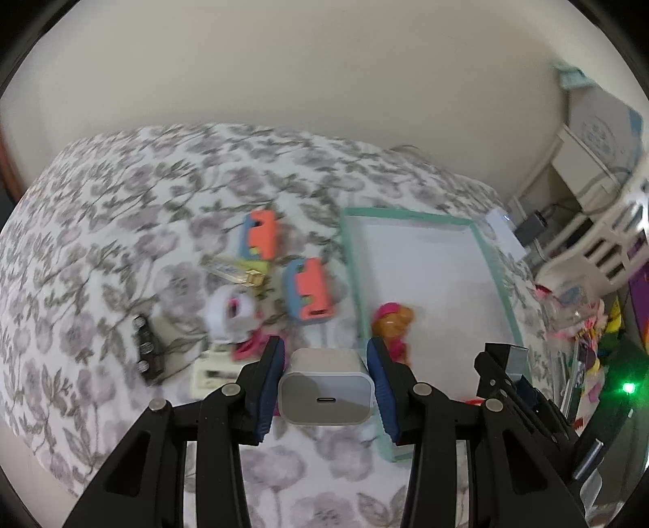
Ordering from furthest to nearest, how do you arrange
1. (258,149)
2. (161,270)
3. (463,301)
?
(258,149) → (463,301) → (161,270)

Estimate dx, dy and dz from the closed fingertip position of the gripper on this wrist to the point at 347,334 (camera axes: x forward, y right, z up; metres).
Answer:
(0.130, 0.025, -0.024)

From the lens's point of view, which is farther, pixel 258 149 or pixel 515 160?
pixel 515 160

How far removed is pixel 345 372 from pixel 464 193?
1.669 ft

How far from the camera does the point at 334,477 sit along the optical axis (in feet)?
0.601

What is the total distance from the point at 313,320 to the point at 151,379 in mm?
178

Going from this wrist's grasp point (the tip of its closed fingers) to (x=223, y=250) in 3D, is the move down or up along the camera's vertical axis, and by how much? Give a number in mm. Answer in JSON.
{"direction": "up", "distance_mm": 70}

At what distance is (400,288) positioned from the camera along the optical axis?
297mm

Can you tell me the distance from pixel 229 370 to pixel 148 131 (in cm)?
57.7

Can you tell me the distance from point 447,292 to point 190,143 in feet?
1.693

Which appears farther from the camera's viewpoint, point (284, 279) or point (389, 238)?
point (389, 238)

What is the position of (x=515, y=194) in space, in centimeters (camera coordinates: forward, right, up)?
(52.1, 54.4, 23.9)

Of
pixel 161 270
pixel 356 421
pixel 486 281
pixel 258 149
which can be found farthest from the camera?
pixel 258 149

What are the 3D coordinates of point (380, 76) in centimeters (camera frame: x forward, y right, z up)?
(35.5, 11.0, 39.3)

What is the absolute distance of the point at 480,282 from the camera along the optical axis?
1.076 ft

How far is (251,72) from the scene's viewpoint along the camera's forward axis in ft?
1.169

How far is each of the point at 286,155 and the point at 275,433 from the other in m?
0.408

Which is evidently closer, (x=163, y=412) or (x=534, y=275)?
(x=163, y=412)

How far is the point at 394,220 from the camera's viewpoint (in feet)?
1.115

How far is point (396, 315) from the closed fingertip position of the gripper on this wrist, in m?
0.128

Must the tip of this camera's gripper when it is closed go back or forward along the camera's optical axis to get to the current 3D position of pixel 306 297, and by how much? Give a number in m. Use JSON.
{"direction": "forward", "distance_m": 0.124}

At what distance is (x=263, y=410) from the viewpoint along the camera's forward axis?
0.242 ft

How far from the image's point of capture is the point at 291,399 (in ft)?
0.321

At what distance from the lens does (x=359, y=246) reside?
31.7cm

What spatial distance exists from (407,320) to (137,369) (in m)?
0.285

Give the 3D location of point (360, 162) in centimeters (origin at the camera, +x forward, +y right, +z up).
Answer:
(41.8, 6.9, 21.3)

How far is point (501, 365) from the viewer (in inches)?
6.37
